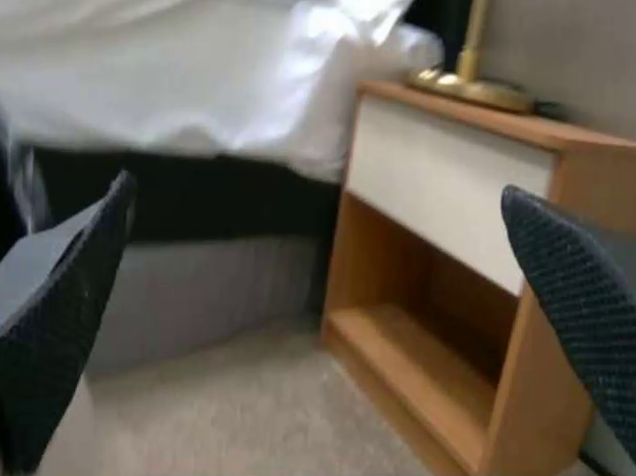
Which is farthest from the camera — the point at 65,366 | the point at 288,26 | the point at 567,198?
the point at 288,26

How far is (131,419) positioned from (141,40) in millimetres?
413

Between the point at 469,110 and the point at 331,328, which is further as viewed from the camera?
the point at 331,328

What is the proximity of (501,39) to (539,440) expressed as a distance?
562 millimetres

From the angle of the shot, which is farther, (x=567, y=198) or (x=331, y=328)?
(x=331, y=328)

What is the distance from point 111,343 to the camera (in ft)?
2.270

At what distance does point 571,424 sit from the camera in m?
0.712

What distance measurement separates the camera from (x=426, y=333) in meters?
0.886

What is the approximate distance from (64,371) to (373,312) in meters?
0.846

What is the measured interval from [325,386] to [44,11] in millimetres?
605

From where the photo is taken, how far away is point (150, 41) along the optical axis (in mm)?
584

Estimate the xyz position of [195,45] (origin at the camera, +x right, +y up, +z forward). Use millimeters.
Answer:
(-183, 216, 623)

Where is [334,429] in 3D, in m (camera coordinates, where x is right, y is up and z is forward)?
(0.024, -0.226, 0.693)

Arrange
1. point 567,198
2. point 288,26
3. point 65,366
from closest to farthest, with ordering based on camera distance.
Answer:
point 65,366 < point 567,198 < point 288,26

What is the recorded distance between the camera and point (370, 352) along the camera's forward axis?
0.788 metres

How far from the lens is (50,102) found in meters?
0.535

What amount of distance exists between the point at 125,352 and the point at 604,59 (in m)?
0.876

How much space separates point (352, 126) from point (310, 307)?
0.338 meters

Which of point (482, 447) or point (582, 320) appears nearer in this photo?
point (582, 320)

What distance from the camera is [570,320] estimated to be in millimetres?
100

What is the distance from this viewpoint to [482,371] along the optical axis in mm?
812

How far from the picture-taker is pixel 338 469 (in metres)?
0.631

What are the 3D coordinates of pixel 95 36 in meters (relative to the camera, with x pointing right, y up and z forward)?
(-0.297, 0.201, 0.542)
